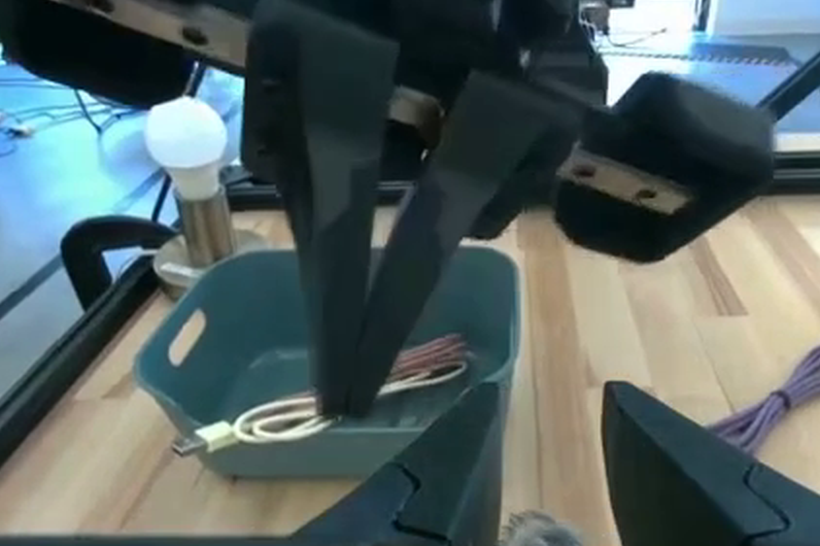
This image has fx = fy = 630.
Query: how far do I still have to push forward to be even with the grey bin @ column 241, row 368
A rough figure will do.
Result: Approx. 30 cm
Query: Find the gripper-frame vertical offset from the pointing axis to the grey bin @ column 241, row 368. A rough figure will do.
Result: 13 cm down
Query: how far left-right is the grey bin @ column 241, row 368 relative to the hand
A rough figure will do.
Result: 19 cm to the left
